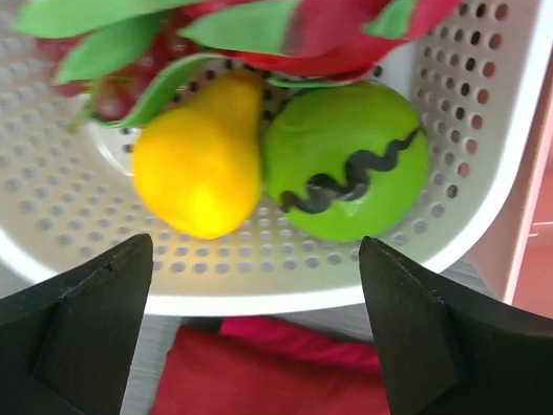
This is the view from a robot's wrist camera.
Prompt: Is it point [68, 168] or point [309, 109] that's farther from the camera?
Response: Point [68, 168].

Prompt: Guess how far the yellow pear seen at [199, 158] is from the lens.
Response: About 7.0 inches.

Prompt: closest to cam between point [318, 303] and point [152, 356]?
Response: Point [318, 303].

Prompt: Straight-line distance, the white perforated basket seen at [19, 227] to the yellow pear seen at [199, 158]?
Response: About 3.5 inches.

